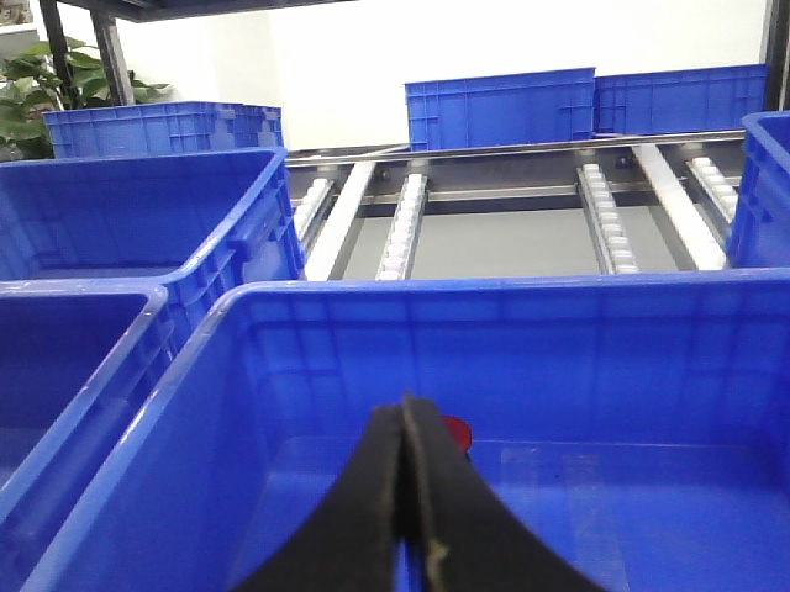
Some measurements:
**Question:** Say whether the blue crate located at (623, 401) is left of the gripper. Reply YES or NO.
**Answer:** NO

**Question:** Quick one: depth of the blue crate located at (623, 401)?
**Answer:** ~0.470 m

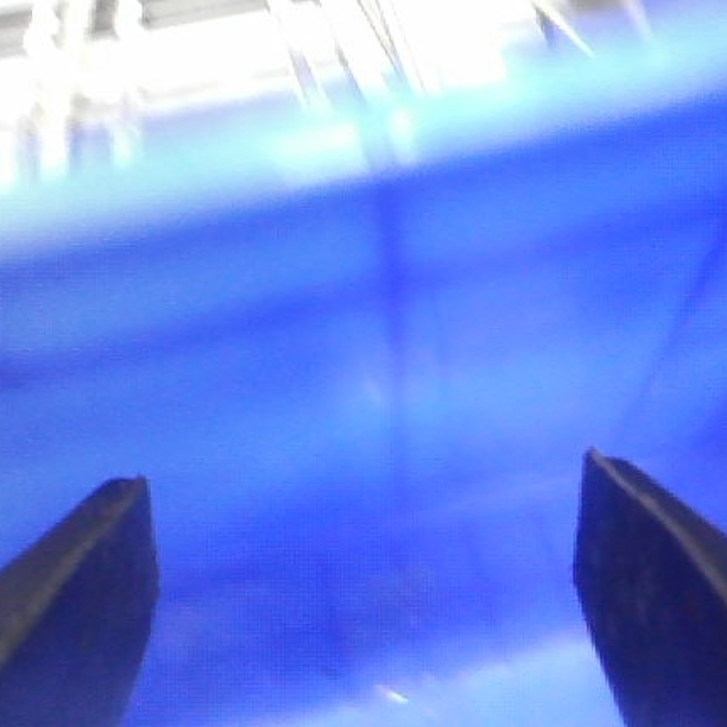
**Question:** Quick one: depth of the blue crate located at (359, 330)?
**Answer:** ~0.158 m

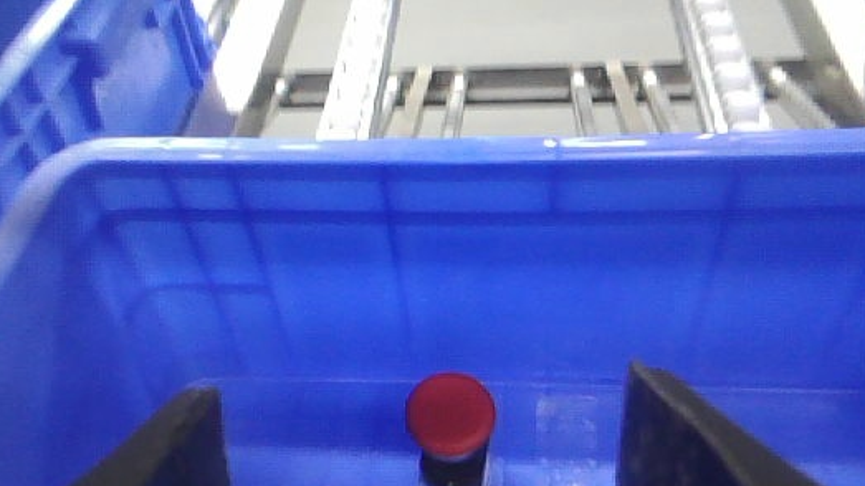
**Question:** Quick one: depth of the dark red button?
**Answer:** ~0.336 m

